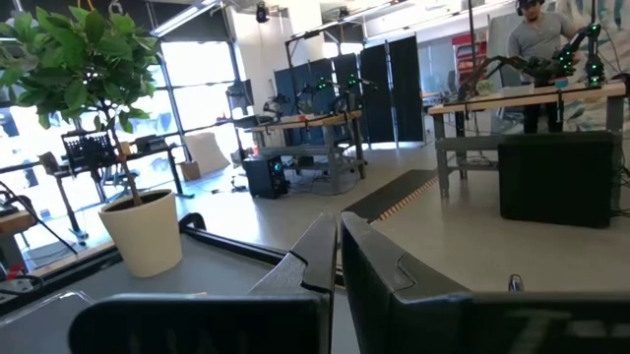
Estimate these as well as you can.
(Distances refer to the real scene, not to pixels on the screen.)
Say how far point 19,172 is from point 379,292.
=> about 4.75 m
closest to cam between point 225,104 and point 598,117?
=> point 598,117
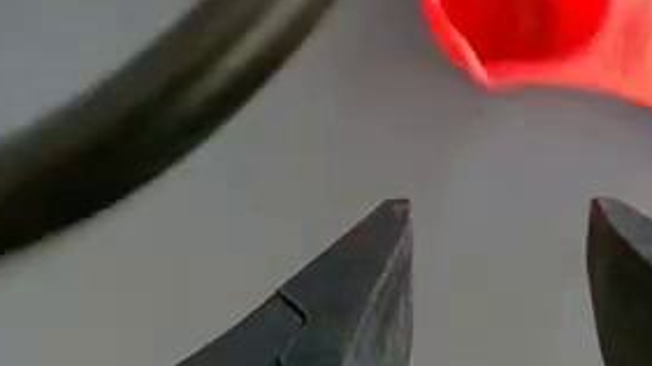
Say how far point 578,163 is from point 618,262.
=> about 0.16 m
closest to cam between point 249,348 and point 291,223?
=> point 249,348
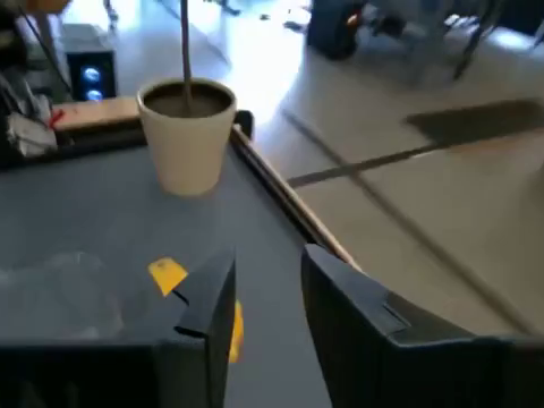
Say how far point 263,142 is from point 388,92.
=> about 1.44 m
closest to cam between point 107,124 and point 263,142?
=> point 107,124
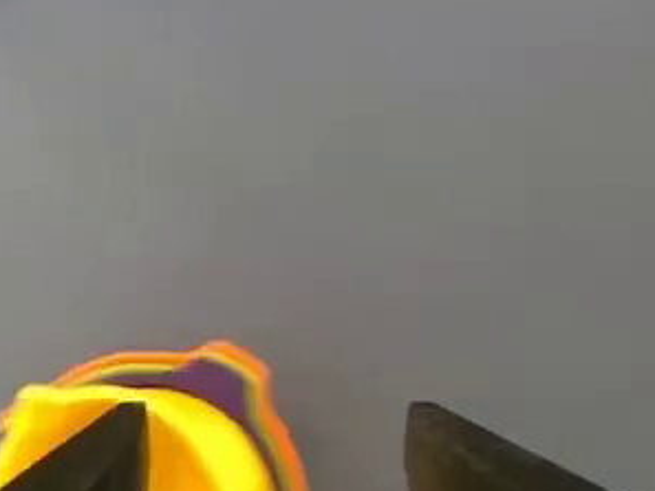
Say how far point 574,329 is from point 219,126.
=> about 0.14 m
